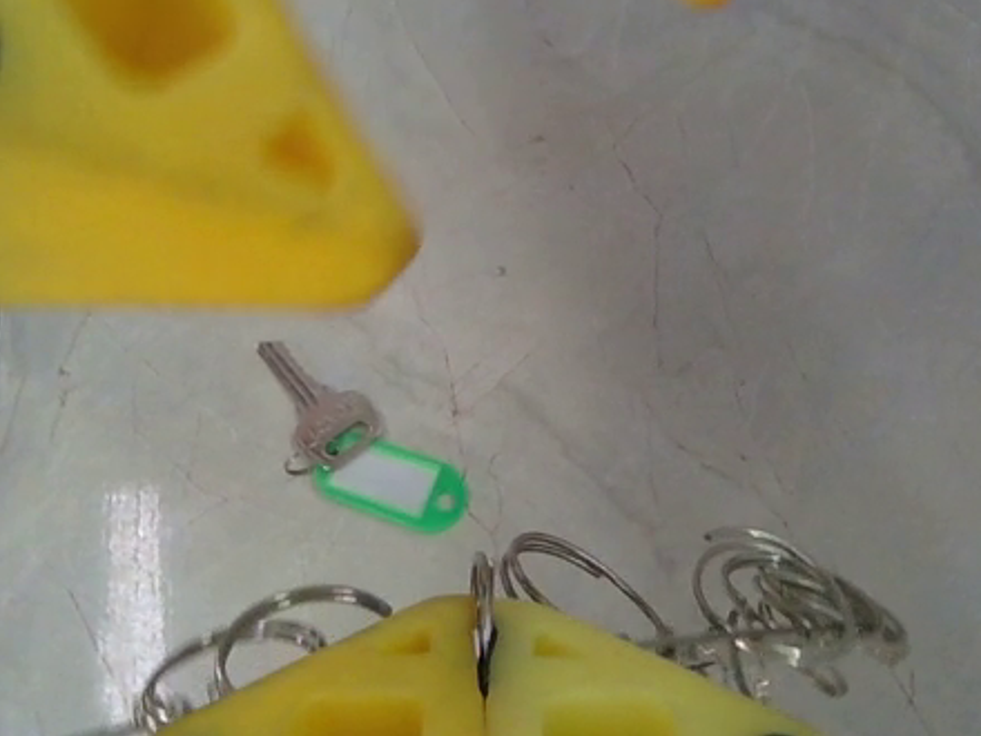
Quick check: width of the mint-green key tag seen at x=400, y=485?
0.8 in
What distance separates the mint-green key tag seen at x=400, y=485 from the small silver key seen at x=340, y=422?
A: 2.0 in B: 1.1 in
B
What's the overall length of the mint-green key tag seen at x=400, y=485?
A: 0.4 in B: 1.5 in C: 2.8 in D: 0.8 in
B
